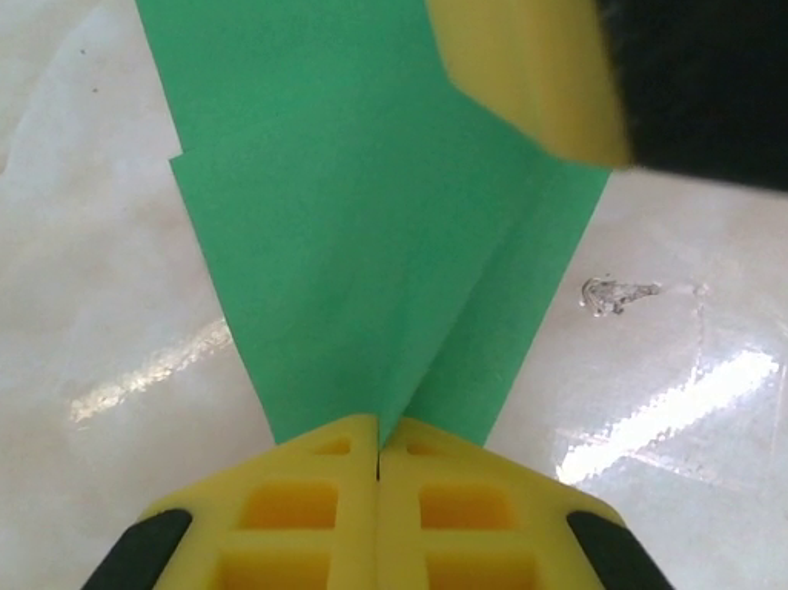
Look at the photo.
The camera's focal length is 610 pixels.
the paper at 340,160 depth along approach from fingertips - 2.8 centimeters
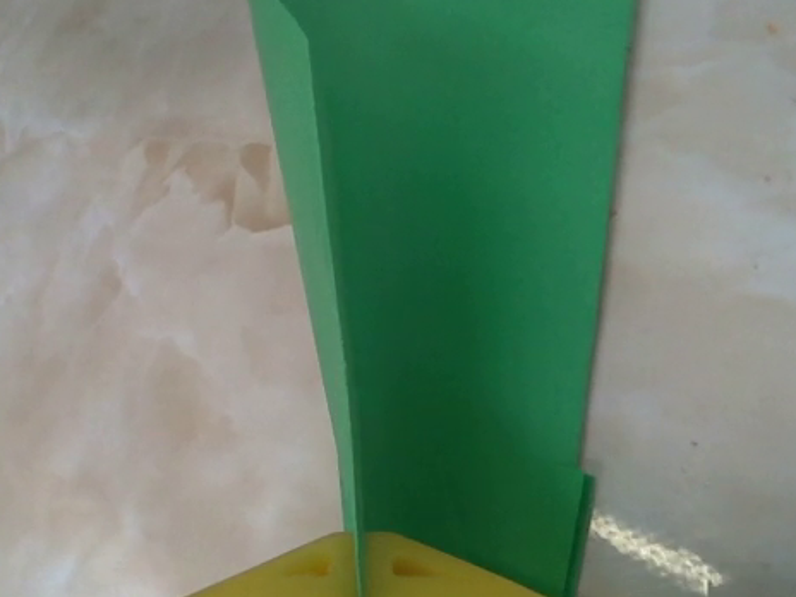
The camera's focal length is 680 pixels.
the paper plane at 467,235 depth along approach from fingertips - 3.8 centimeters
